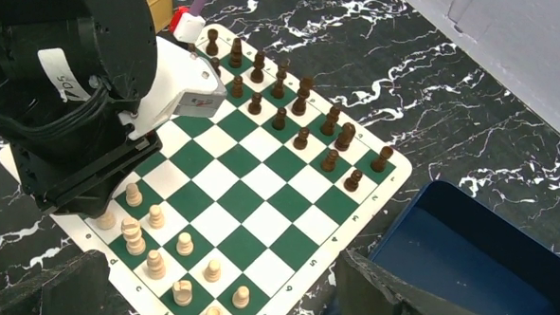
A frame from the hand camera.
**tcp to the board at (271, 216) along the approach axis, how far
Answer in mm. Roughly is fine.**
188

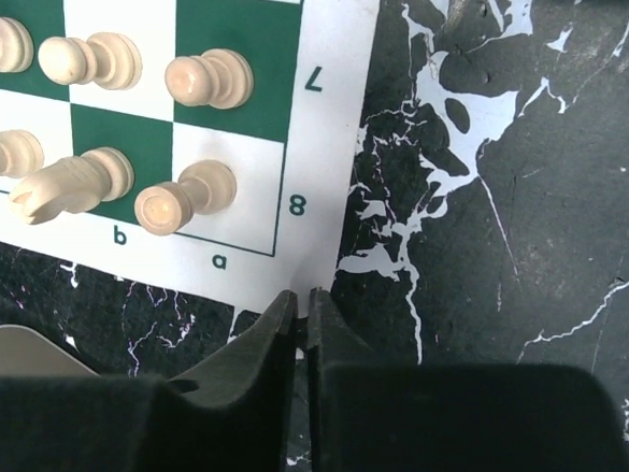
**tcp to the board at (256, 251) along the approach axis, how far
Answer in mm. Roughly is fine.**
14

